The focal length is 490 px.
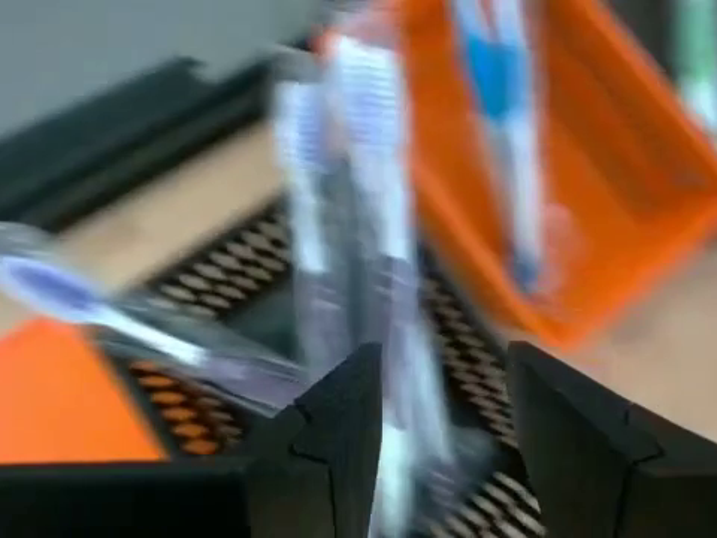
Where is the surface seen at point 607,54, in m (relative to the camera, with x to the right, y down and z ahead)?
(0.108, -0.093, 0.202)

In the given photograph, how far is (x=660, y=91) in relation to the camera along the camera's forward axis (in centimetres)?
19.2

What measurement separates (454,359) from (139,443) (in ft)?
0.443

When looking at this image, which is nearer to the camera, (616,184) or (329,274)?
(329,274)

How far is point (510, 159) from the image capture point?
0.198 metres

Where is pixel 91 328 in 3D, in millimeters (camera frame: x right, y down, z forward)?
(-88, 20, 167)

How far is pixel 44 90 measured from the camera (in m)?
0.241

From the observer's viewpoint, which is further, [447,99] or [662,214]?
[447,99]

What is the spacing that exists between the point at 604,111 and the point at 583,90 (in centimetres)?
1.4

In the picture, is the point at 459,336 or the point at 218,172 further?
the point at 218,172

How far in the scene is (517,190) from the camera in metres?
0.197

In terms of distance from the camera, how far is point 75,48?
0.247 m

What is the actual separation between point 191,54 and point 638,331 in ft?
0.855

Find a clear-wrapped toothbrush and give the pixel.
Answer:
(366, 254)

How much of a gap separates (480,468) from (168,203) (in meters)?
0.178

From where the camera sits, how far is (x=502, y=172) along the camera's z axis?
7.93 inches

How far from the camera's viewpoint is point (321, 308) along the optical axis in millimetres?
166

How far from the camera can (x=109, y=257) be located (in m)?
0.225
